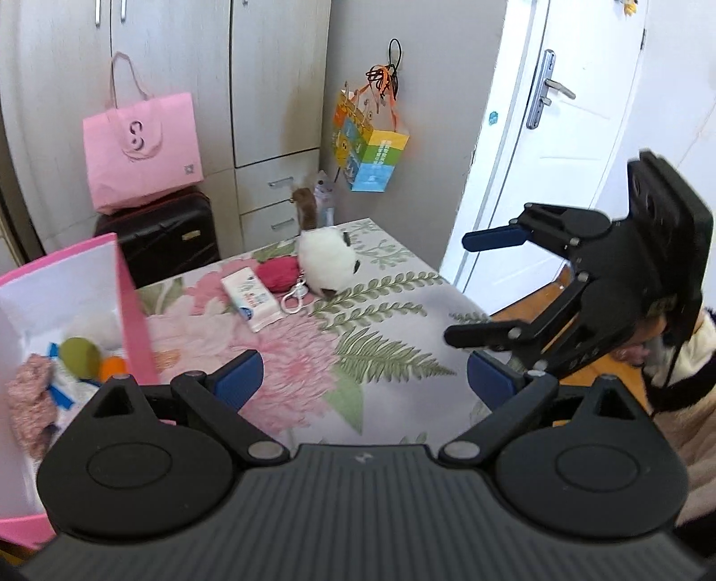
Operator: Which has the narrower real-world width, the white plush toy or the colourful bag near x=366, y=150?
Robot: the white plush toy
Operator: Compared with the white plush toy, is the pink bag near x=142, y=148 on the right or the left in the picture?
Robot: left
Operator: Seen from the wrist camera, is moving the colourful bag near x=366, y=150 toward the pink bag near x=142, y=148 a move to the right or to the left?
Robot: left
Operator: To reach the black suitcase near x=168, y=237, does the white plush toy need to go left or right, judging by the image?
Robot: left
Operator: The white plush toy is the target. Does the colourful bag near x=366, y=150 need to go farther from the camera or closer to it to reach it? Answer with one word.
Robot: closer
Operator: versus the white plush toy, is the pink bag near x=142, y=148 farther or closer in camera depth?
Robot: farther
